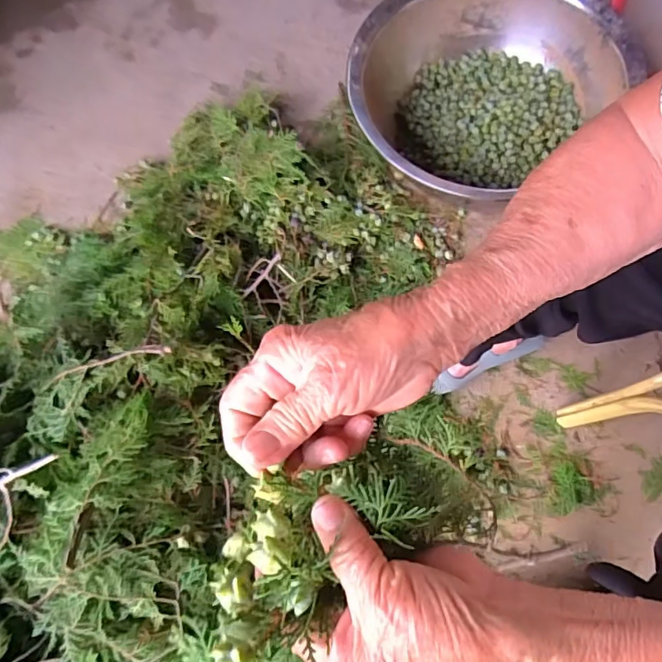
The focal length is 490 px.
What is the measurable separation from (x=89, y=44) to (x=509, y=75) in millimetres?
846

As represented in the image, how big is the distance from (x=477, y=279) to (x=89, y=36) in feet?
3.85

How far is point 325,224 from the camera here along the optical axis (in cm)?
80.1

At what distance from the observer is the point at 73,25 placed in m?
1.14

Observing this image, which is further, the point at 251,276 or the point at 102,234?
the point at 102,234

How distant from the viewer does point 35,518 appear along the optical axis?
0.64m

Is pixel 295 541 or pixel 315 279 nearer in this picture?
pixel 295 541

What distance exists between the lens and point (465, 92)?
882 millimetres

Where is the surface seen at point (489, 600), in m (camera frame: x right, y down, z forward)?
(0.075, 0.127, 0.214)

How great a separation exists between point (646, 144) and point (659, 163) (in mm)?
13

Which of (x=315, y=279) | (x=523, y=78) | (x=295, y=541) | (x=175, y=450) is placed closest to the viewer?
(x=295, y=541)

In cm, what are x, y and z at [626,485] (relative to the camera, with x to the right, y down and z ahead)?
(43.9, 23.0, 65.0)

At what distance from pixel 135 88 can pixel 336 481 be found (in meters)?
1.08

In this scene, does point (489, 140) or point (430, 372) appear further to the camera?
point (489, 140)

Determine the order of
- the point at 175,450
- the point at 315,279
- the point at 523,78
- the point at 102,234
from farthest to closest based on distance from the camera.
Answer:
the point at 102,234 → the point at 523,78 → the point at 315,279 → the point at 175,450

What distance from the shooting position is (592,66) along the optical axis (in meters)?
0.79

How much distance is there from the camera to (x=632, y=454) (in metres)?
0.66

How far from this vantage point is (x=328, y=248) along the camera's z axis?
800 mm

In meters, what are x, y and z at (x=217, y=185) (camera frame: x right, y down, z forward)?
(-0.174, -0.234, 0.851)

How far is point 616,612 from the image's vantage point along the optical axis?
8.63 inches

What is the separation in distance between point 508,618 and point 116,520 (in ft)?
1.69

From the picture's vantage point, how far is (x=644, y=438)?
2.168 ft

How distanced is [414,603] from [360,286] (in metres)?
0.61
